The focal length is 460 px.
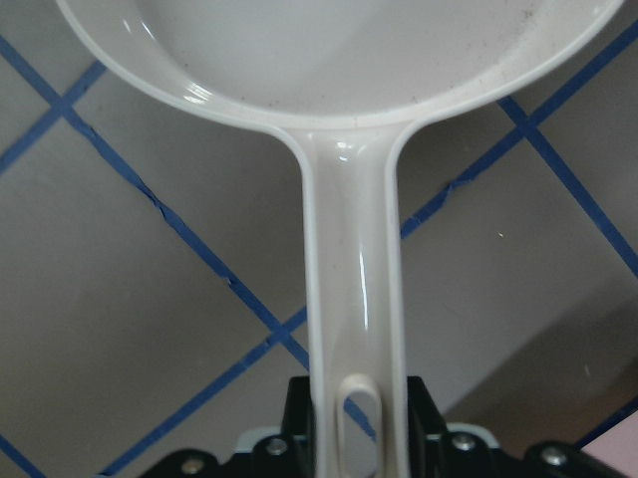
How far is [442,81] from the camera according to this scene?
0.187 metres

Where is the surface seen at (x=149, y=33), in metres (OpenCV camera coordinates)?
(-0.070, -0.083, 0.187)

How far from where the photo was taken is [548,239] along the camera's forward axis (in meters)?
0.342

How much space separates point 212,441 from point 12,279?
199 millimetres

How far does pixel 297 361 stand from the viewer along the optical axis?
360 millimetres

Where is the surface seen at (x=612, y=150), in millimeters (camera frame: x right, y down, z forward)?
(208, -63, 330)

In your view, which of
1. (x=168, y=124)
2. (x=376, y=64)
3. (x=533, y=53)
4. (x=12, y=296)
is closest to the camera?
(x=533, y=53)

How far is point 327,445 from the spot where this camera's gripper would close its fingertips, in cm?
2.5

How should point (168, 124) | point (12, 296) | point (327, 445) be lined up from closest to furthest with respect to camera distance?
point (327, 445), point (168, 124), point (12, 296)

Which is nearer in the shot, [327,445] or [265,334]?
[327,445]

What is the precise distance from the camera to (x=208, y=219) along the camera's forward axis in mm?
340

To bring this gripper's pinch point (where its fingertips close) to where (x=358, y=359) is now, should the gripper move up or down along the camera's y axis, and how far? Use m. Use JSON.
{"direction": "up", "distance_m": 0.018}

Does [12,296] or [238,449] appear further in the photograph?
[12,296]

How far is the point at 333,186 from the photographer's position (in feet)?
0.506

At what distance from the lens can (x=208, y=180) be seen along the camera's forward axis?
1.098 ft

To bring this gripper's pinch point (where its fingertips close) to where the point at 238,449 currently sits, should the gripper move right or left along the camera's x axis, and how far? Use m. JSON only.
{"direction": "left", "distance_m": 0.032}

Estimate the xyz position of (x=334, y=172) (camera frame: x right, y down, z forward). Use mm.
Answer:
(4, -22, 155)

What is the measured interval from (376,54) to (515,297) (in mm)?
234

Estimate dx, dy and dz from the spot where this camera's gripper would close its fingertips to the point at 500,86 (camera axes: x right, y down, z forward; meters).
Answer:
(0.051, -0.111, 0.001)

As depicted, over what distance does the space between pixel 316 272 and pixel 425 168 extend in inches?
8.21

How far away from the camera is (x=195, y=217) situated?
340 millimetres

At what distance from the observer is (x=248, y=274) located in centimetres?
34.7

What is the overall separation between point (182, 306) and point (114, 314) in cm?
5.3

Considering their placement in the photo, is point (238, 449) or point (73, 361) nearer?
point (238, 449)

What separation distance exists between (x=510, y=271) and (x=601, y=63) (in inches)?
6.20

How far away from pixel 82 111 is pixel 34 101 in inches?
1.35

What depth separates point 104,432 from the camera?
372mm
